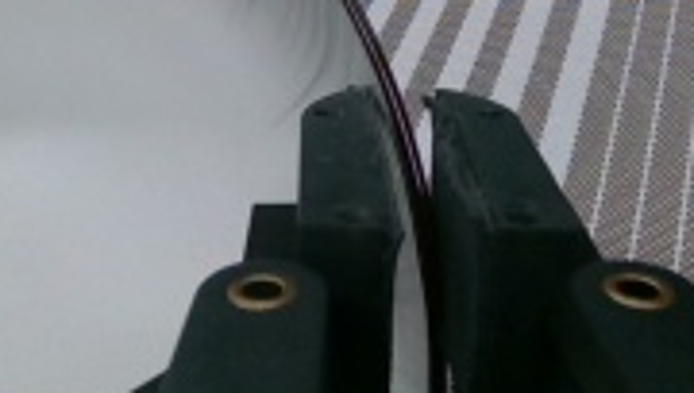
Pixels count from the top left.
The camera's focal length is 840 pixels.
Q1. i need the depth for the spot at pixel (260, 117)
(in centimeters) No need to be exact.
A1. Roughly 14 cm from the viewpoint.

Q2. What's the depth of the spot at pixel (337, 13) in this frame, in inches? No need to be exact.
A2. 4 in, roughly.

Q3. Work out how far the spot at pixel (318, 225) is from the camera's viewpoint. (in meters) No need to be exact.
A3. About 0.08 m from the camera.

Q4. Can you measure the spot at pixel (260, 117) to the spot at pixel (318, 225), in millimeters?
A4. Just about 64 mm.

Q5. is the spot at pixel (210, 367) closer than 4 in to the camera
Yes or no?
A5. yes

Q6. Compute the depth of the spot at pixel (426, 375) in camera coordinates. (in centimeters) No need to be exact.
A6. Roughly 9 cm from the viewpoint.

